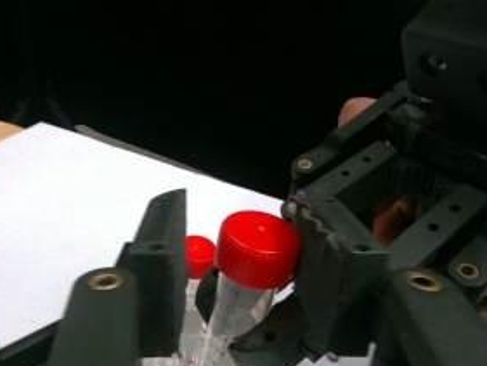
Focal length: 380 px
Does the red cap at x=259, y=247 measure wider than 5 cm across? Yes or no? Answer: No.
